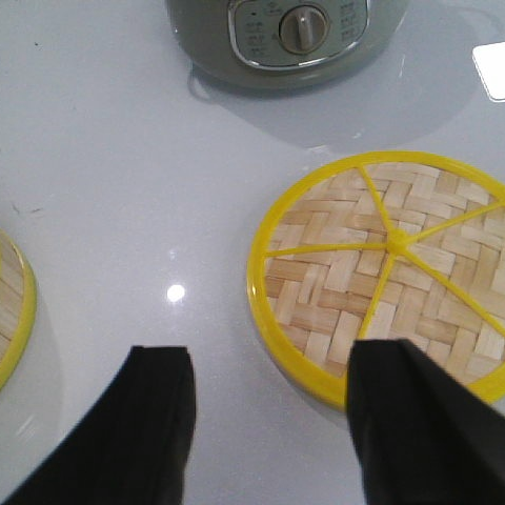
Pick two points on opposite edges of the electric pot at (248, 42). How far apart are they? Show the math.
Physical span ≈ 19.9 cm
Edges: (180, 44), (385, 44)
Span in the image = 385 - 180 = 205 px
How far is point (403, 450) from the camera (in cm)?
8.0
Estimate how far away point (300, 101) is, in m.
0.52
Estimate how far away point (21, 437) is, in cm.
36.9
